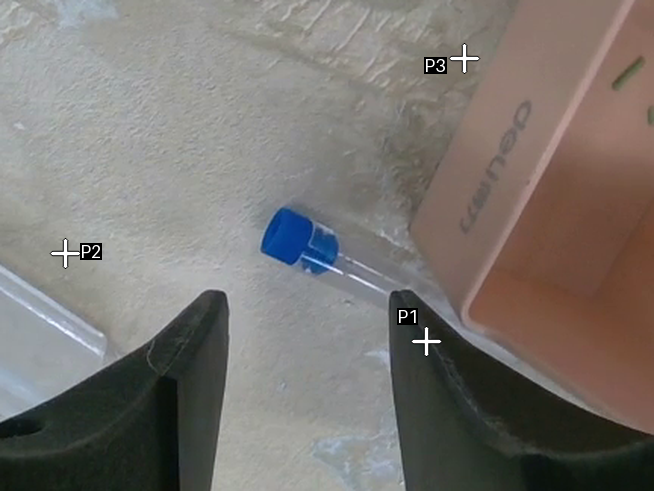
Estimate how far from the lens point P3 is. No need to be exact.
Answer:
16 cm
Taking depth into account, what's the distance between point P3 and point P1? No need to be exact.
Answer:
8 cm
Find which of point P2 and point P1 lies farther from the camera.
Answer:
point P2
